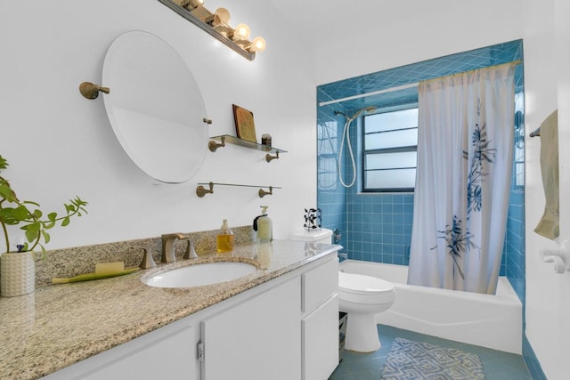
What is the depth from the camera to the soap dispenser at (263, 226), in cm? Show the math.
Edges: (262, 205), (262, 242)
Physical span parallel to the image plane ≈ 23.7 cm
Apparent span = 242 - 205 = 37 px
Focal length ≈ 280 px
Depth = focal length * physical span / apparent span = 280 * 23.7 / 37 = 179.4 cm
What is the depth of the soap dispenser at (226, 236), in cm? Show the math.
Edges: (225, 219), (225, 252)
Physical span parallel to the image plane ≈ 17.8 cm
Apparent span = 252 - 219 = 33 px
Depth = focal length * physical span / apparent span = 280 * 17.8 / 33 = 151.0 cm
